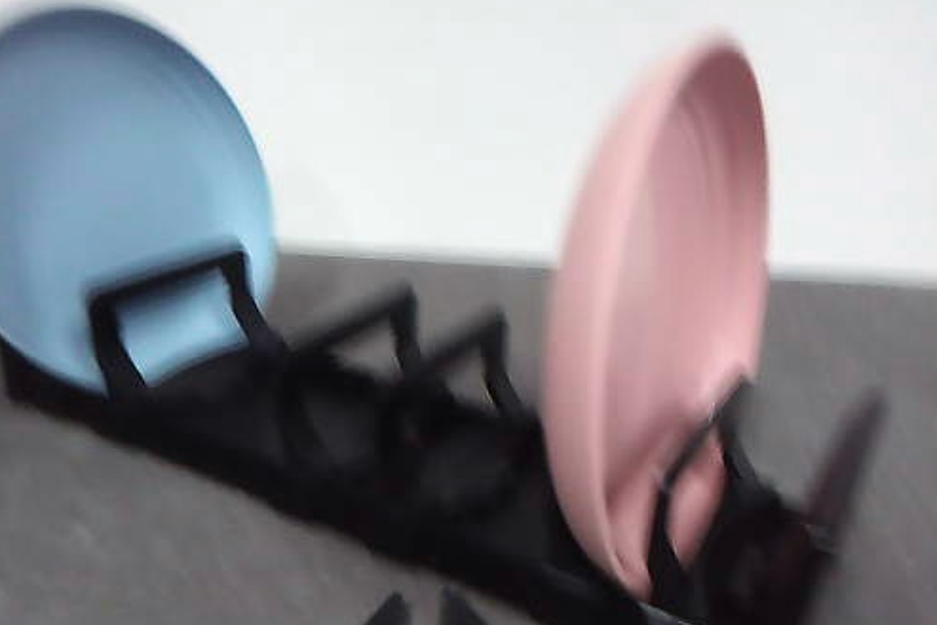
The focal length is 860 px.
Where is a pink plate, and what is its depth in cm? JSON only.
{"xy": [660, 285], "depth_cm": 35.3}
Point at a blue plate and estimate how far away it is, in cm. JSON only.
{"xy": [94, 156], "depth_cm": 45.4}
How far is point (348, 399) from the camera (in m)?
0.455
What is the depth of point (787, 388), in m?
0.522
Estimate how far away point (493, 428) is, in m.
0.403
